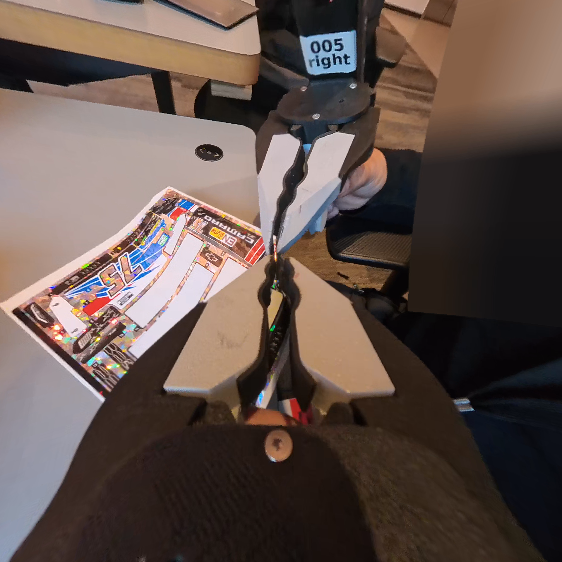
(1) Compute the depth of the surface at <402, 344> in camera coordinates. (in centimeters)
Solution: 7.7 cm.
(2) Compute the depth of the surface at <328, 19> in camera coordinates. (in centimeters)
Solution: 15.2 cm.
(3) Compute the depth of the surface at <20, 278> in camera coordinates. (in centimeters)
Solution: 18.4 cm.
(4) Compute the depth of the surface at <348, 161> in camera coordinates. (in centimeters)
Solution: 15.8 cm.
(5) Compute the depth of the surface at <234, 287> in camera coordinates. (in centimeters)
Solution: 10.4 cm.
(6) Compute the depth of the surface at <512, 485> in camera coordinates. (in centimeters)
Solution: 13.4 cm.
